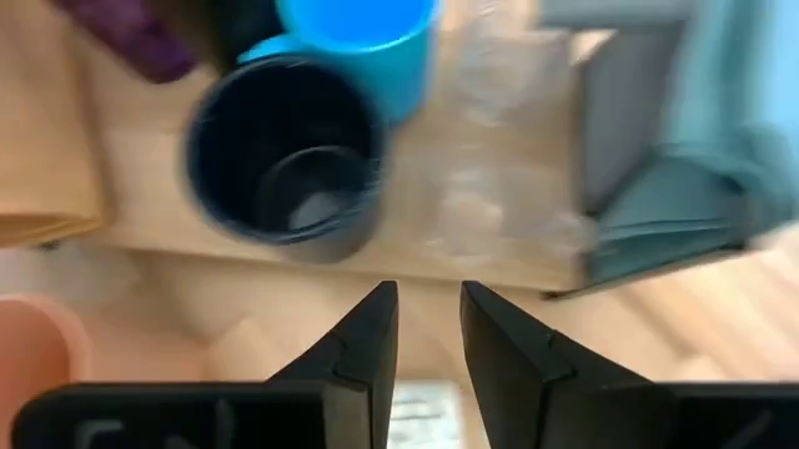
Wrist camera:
Input: Please say if the black cup @ (287, 145) is on the left or right of the tool.
Output: Hmm, left.
Input: The yellow cloth @ (51, 192) — left of the gripper or not?
Output: Yes.
Input: What is the two-direction offset between the gripper axis and the bright blue mug @ (372, 35)? Round it.
Output: 2 cm to the left and 8 cm up should do it.
Input: In gripper-forward terms, how far away is the yellow cloth @ (51, 192) from the tips? Round it.
Output: 13 cm in the pointing direction.
Input: wrist cam: the black cup @ (287, 145) above or below the jaws' center line, how far
Round it.
Output: 1 cm up in the wrist view.
Input: Would the hand remain short of the bright blue mug @ (372, 35) following a 9 cm forward move along its axis?
Output: Yes.
